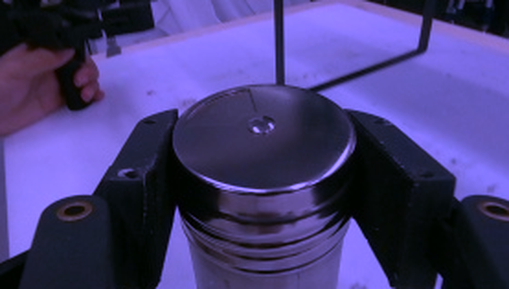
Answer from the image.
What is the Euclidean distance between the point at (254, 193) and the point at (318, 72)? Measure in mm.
Looks like 380 mm.
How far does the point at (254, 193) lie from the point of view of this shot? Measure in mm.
It's roughly 69 mm from the lens.
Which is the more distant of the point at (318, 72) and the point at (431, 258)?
The point at (318, 72) is more distant.
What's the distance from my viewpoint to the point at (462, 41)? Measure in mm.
It's about 483 mm away.
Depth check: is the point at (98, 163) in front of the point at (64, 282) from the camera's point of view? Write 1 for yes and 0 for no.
0
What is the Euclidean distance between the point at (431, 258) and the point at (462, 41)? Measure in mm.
roughly 483 mm
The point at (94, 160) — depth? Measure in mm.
Close to 317 mm.
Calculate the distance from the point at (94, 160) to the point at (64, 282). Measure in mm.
That's roughly 288 mm.
